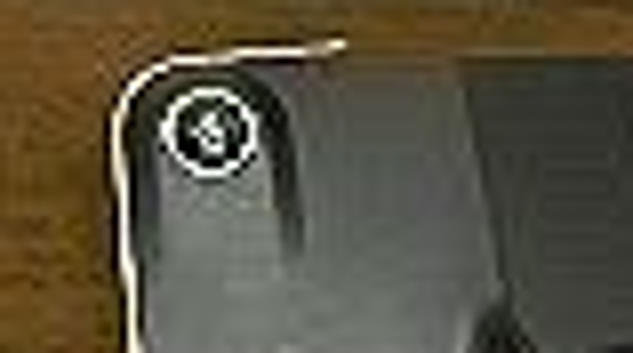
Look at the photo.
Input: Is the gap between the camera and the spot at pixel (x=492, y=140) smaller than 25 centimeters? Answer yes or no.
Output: No
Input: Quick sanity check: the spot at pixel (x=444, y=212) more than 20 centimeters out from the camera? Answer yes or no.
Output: Yes
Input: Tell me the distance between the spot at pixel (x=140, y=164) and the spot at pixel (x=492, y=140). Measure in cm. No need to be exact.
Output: About 25 centimeters
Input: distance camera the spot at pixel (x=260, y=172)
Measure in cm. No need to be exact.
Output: About 47 centimeters
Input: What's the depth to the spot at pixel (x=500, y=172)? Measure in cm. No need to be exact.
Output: About 52 centimeters
